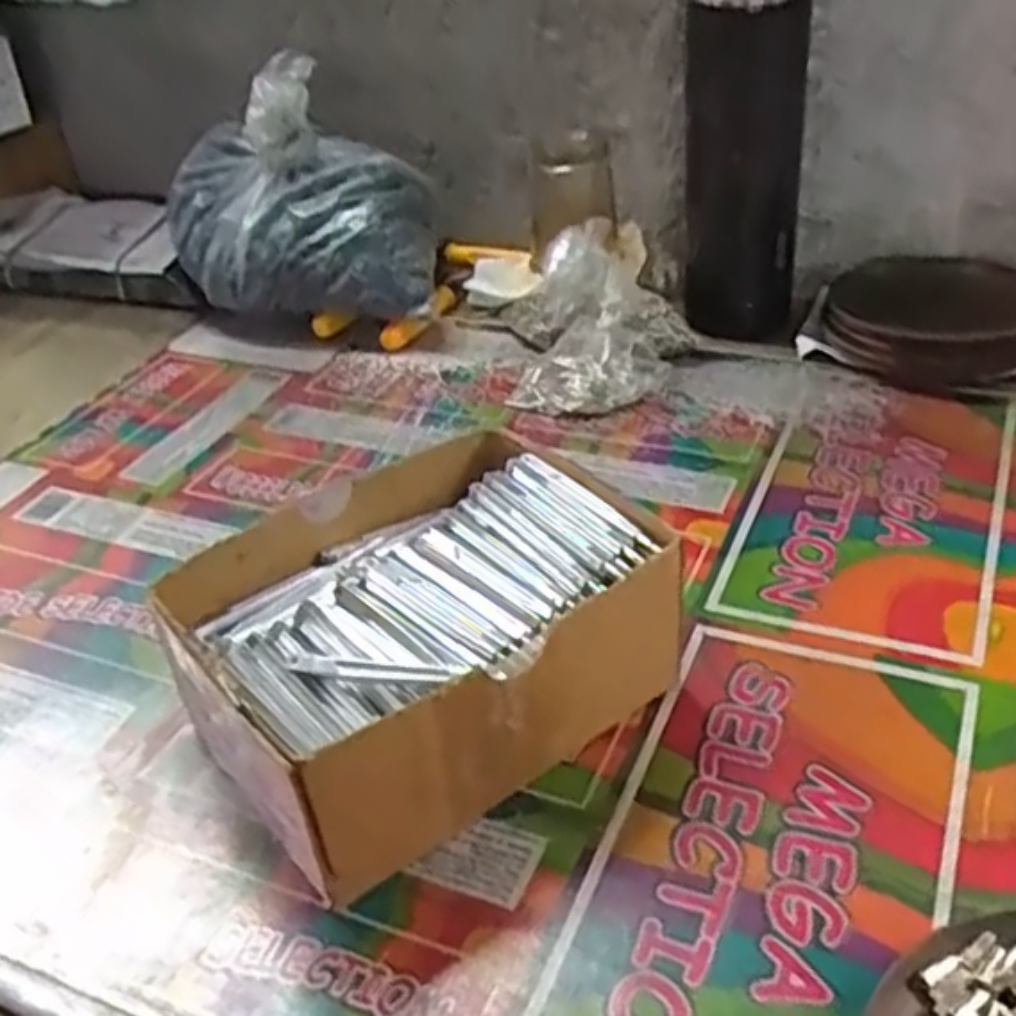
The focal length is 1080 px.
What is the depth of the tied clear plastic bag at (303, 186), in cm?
68.2
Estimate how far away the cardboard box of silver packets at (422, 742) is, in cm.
40.1
